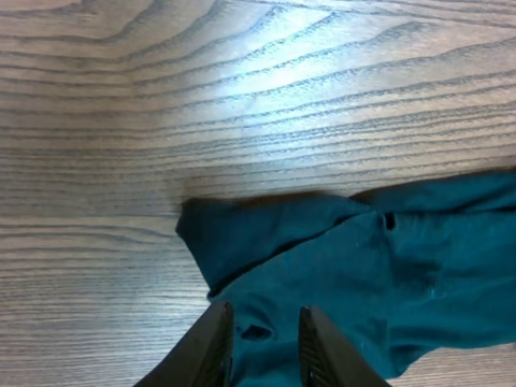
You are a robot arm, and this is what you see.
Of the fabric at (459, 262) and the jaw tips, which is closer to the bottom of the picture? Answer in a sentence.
The jaw tips are nearer the bottom of the picture than the fabric at (459, 262).

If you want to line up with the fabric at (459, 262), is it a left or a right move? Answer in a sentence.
To reach the fabric at (459, 262), the hand has to go right.

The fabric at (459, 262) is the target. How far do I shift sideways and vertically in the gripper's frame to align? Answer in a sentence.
The alignment correction needed for the fabric at (459, 262) in the gripper's own frame is 5.6 in to the right and 3.4 in down.

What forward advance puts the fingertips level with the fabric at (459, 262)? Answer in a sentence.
In the gripper's forward direction, the gap from the tips to the fabric at (459, 262) measures 5.4 in.

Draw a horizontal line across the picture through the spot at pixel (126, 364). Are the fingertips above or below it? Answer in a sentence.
In the picture, the fingertips are above the spot at pixel (126, 364).

